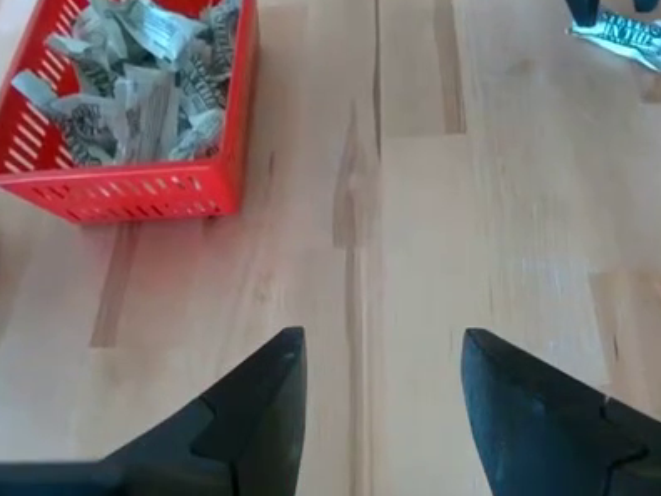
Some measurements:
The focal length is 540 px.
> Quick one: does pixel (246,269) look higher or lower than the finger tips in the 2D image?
higher
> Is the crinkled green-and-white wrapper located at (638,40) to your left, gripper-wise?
no
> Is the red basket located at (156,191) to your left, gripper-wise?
yes
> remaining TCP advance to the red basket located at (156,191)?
12.9 cm
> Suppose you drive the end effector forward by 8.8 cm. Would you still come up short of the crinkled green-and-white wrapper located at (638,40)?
yes
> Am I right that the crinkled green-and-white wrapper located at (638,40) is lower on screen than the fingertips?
no
